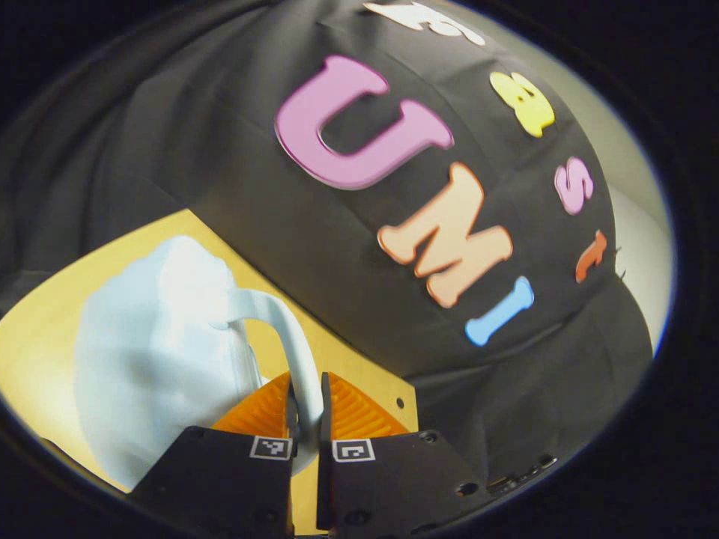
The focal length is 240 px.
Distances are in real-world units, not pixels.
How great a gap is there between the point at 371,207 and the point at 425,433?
19.96 inches

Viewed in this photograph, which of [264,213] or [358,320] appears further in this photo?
[358,320]

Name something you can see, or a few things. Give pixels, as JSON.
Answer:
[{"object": "light blue suitcase lid", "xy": [151, 359]}]

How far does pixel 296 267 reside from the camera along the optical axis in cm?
62.4

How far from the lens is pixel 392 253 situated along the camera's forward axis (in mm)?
582

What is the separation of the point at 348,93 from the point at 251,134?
0.795 ft

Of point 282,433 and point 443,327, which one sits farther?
point 443,327

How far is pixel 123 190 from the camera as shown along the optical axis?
0.444 meters

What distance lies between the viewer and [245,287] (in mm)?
585

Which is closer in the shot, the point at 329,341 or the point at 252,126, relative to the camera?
the point at 252,126

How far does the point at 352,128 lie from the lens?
1.364ft

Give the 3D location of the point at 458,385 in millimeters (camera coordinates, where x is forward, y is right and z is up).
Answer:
(995, 523, -635)

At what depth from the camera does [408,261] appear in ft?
1.952

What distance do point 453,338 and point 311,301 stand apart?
0.512 m

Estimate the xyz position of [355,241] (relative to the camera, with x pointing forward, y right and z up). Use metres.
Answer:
(0.574, -0.009, 0.077)

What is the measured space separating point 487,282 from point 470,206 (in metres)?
0.264

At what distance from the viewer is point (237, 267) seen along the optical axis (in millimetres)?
606

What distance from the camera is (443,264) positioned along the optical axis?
0.598 m
